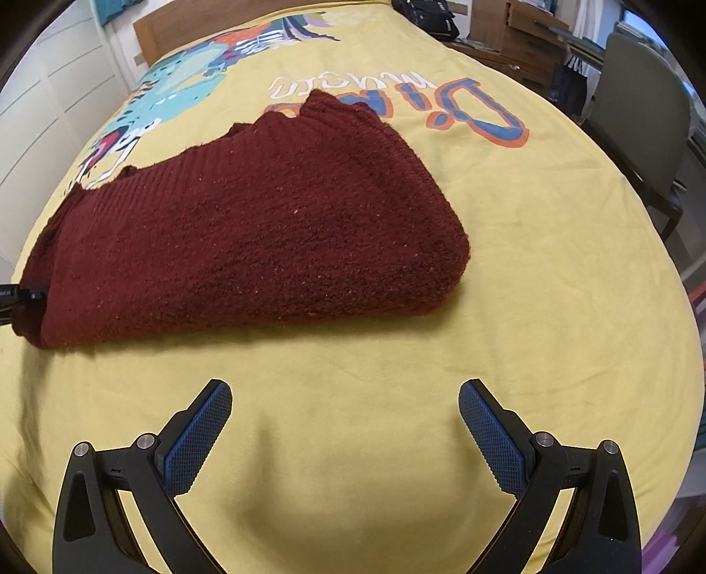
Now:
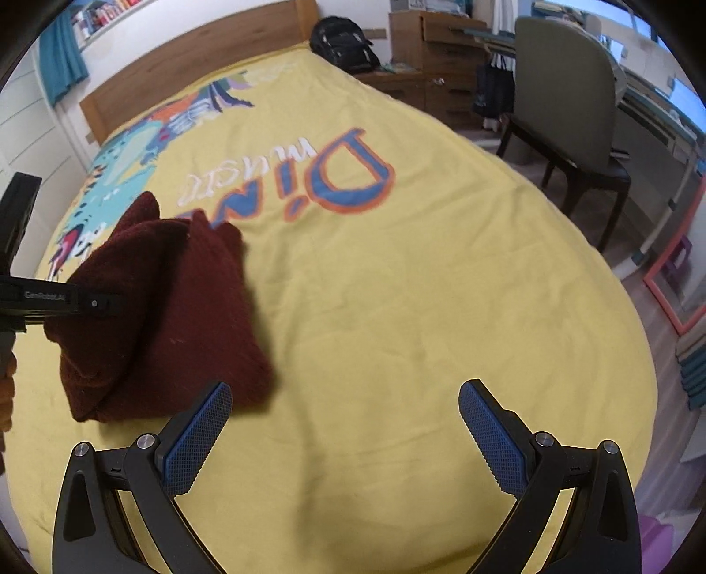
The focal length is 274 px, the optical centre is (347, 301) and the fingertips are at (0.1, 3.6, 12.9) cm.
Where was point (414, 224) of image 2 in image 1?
[559, 174]
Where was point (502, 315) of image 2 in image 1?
[632, 280]
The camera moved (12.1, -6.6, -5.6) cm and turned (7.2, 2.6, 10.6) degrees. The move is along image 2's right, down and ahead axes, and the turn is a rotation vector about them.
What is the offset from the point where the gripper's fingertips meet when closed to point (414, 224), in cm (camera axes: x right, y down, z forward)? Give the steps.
Match in image 1: (559, 174)
Lens distortion: too large to triangulate
Estimated depth ~ 29.4 cm
Right of the camera ~ 7.6 cm
Down from the camera ~ -8.7 cm
From the fingertips = (right, down, depth) - fingertips = (7.6, -8.7, 29.4) - (0.1, 3.6, 12.9) = (7.5, -12.3, 16.5) cm
Between the fingers? no
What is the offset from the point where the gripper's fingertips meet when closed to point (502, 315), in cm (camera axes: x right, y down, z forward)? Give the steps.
Match in image 1: (632, 280)
Lens distortion: too large to triangulate
Estimated depth ~ 22.5 cm
Right of the camera ~ 14.5 cm
Down from the camera ~ 1.3 cm
From the fingertips = (right, down, depth) - fingertips = (14.5, 1.3, 22.5) - (0.1, 3.6, 12.9) = (14.4, -2.3, 9.6) cm
Between the fingers? no
